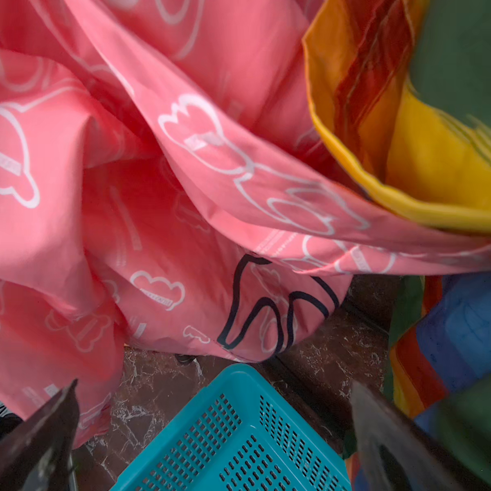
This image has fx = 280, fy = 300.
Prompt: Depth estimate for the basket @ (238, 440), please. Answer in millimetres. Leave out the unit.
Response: 411

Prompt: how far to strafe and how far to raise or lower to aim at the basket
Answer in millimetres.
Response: 35 to the right / 343 down

